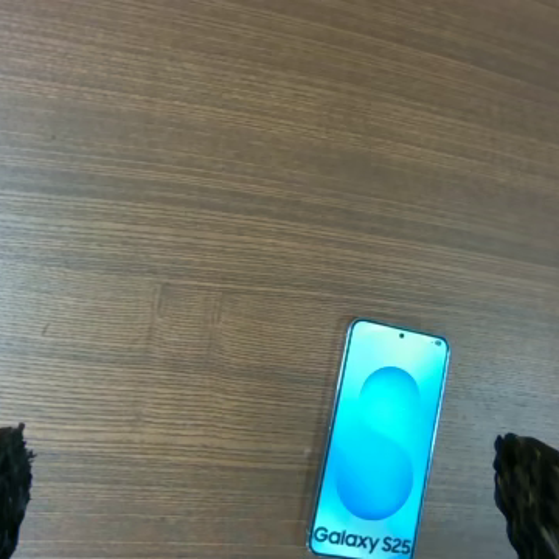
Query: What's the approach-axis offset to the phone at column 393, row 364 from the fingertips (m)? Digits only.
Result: 0.194
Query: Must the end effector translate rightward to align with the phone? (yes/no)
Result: yes
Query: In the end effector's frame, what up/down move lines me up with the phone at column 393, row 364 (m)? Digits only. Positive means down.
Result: 0.117
